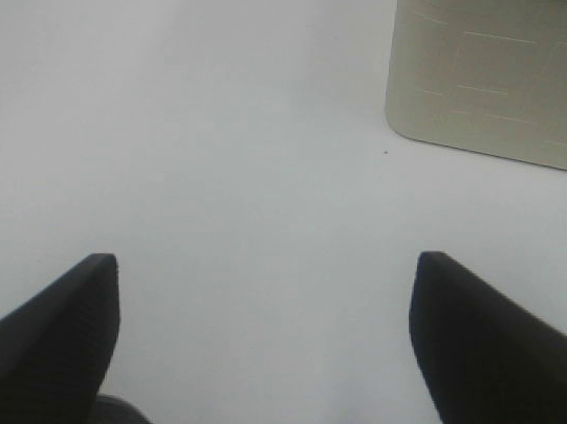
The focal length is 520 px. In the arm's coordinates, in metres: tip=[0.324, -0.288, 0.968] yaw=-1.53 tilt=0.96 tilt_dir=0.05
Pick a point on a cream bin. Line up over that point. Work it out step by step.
Cream bin: pixel (500, 46)
Spot straight below the gripper: below the picture
Gap right in the picture ≈ 0.163 m
Gap up in the picture ≈ 0.219 m
Picture right, in the arm's axes = (cos(yaw), sin(yaw)) = (cos(-1.53), sin(-1.53)) = (0.041, -0.999)
Picture up, in the arm's axes = (-sin(yaw), cos(yaw)) = (0.999, 0.041)
Move = gap right × picture right + gap up × picture up = 0.163 × (0.041, -0.999) + 0.219 × (0.999, 0.041) = (0.225, -0.154) m
Goal = tip + move = (0.324, -0.288) + (0.225, -0.154) = (0.549, -0.442) m
Distance to move = √(0.225² + (-0.154)²) = 0.273 m
Lined up to begin with (within 0.02 m)? 0.273 ≥ 0.02, so no
